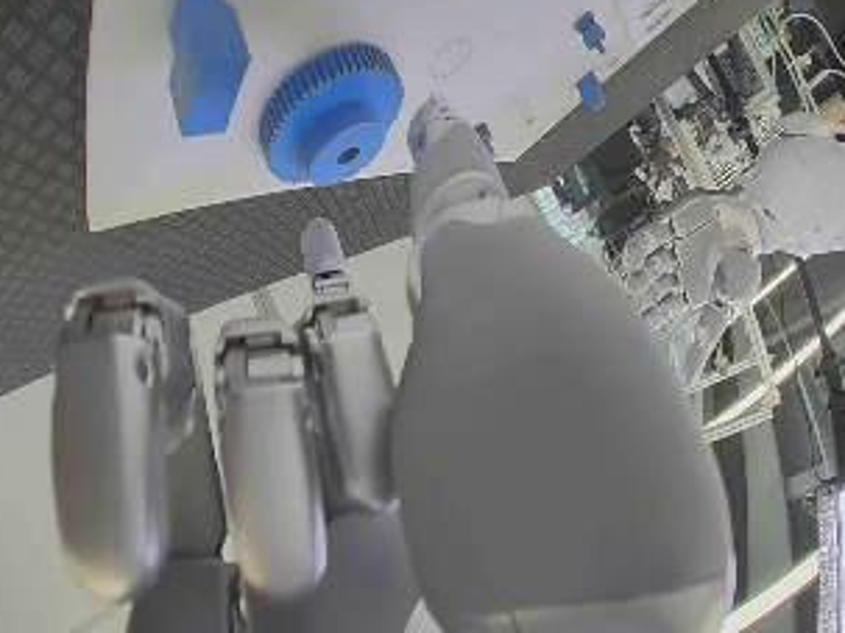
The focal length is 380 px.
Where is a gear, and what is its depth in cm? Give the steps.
Pixel: (330, 115)
Opposite edges: (274, 174), (389, 59)
Size in the image = √((389 - 274)² + (174 - 59)²) = 163 px
Actual size ≈ 5.6 cm
Depth = focal length × actual size / size in the image = 380 × 5.6 / 163 = 13.1 cm
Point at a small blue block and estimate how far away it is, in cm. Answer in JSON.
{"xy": [204, 57], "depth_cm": 6.5}
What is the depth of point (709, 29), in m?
0.39
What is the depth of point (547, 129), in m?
0.39
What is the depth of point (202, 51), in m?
0.07
